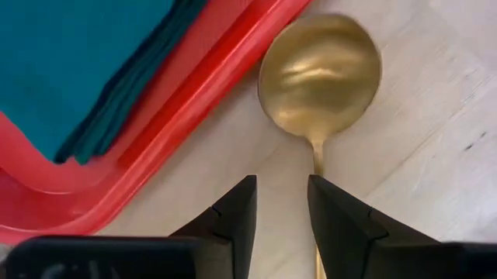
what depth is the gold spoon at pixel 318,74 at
Depth: 10.3 cm.

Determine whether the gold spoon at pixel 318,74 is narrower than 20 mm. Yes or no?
no

